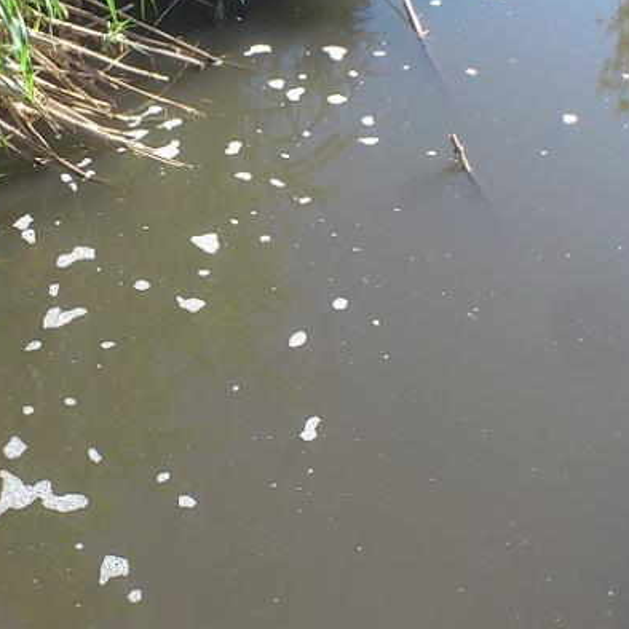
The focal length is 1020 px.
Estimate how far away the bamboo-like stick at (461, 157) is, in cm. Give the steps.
Opposite edges: (454, 133), (473, 180)
True size ≈ 17.7 cm
Size in the image = √((473 − 454)² + (180 − 133)²) = 51 px
Depth = focal length × true size / size in the image = 1020 × 17.7 / 51 = 354.0 cm
